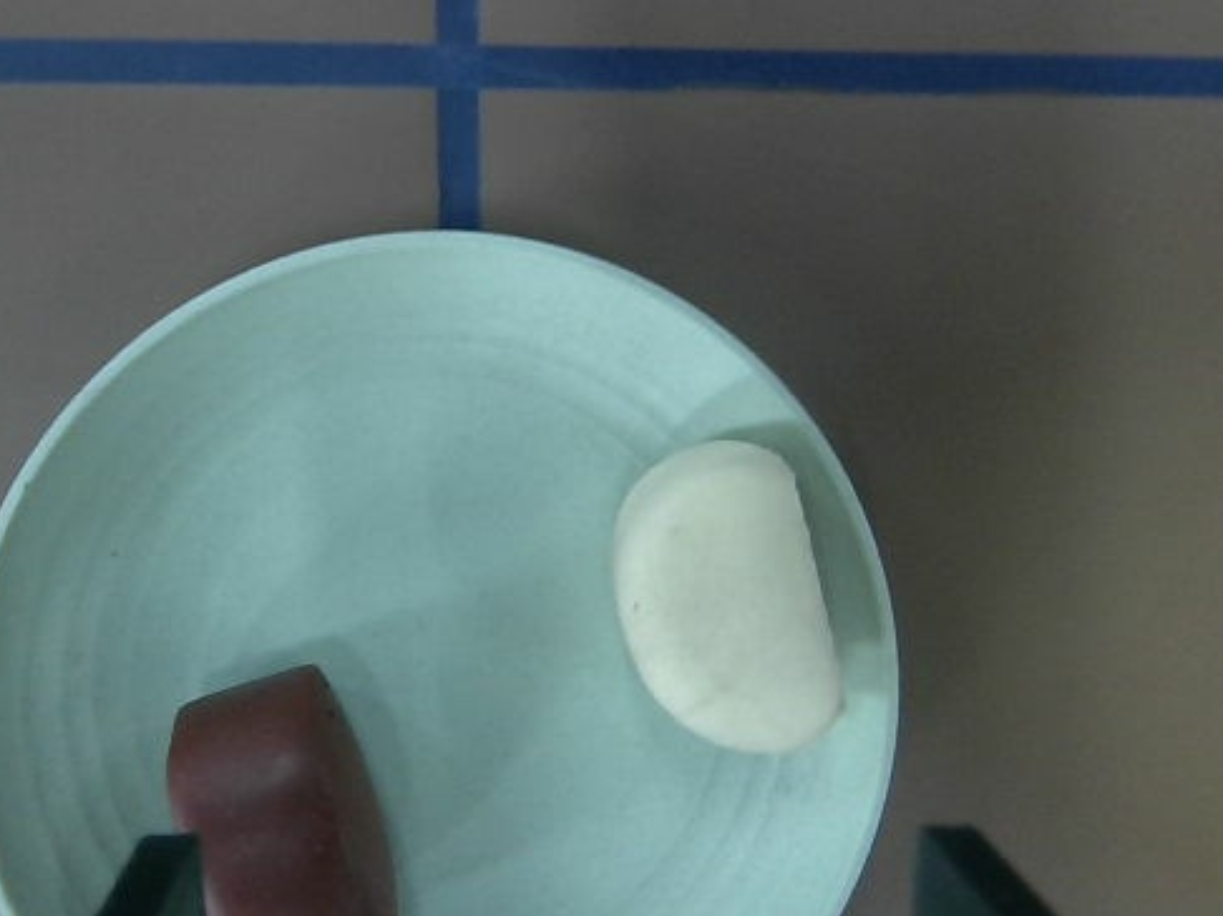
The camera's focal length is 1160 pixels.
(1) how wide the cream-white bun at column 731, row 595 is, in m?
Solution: About 0.041 m.
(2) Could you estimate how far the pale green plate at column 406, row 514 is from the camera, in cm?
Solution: About 26.7 cm.
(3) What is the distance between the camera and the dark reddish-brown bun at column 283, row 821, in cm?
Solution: About 23.0 cm.
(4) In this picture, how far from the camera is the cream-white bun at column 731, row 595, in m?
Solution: About 0.236 m.
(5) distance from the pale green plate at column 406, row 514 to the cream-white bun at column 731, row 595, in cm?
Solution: About 7.5 cm.
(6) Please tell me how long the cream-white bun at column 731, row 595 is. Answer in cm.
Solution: About 6.5 cm.
